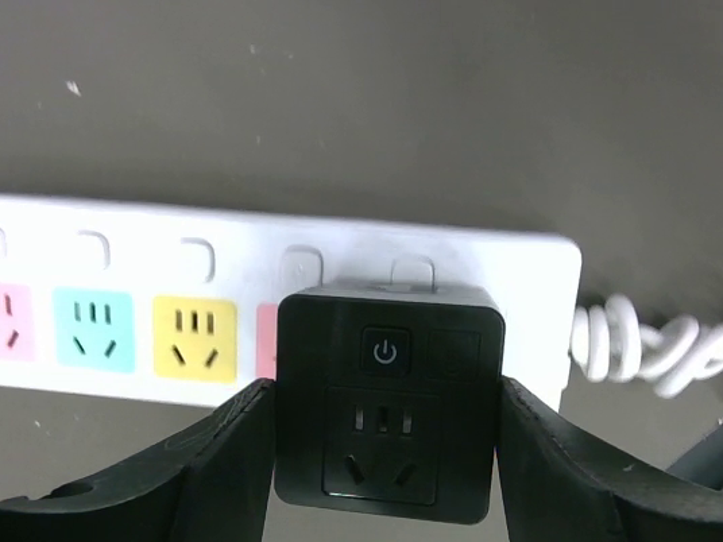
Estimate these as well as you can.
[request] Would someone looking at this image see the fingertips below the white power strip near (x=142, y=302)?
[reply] yes
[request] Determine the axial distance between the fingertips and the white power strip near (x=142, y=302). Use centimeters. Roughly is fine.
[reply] approx. 5 centimeters
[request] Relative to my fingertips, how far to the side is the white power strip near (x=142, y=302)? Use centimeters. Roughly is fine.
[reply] left by 9 centimeters
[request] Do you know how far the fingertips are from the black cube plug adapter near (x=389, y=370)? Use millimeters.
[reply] approx. 18 millimeters
